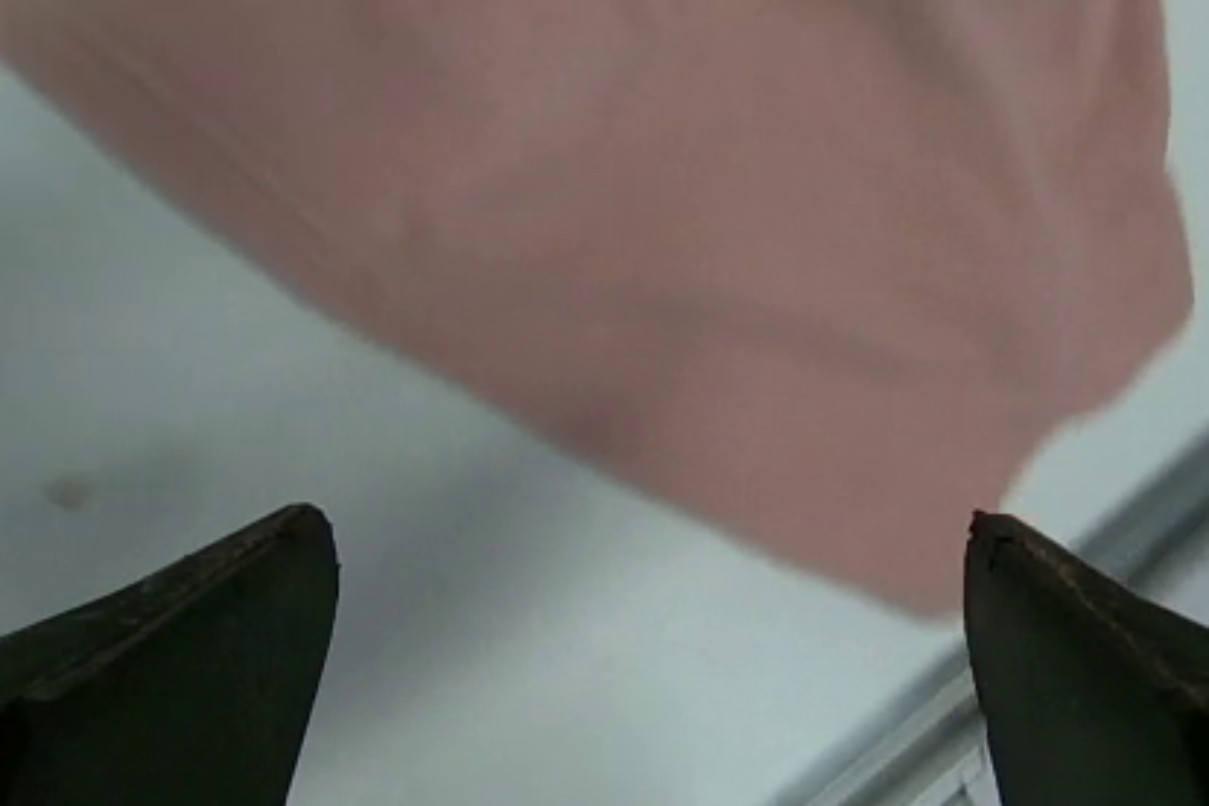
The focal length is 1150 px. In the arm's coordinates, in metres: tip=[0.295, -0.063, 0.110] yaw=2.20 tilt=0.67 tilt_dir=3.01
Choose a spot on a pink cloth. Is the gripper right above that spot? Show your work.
Pink cloth: at (670, 59)
Where the gripper would land: (421, 315)
Offset right in the picture ≈ 0.055 m
Offset up in the picture ≈ 0.047 m
Picture right, in the arm's axes = (cos(yaw), sin(yaw)) = (cos(2.20), sin(2.20)) = (-0.589, 0.808)
Picture up, in the arm's axes = (-sin(yaw), cos(yaw)) = (-0.808, -0.589)
Move = offset right * picture right + offset up * picture up = 0.055 * (-0.589, 0.808) + 0.047 * (-0.808, -0.589) = (-0.070, 0.017) m
Goal = tip + move = (0.295, -0.063) + (-0.070, 0.017) = (0.225, -0.046) m
Distance to move = sqrt((-0.070)^2 + 0.017^2) = 0.072 m
Lined up (within 0.02 m)? 0.072 >= 0.02, so no
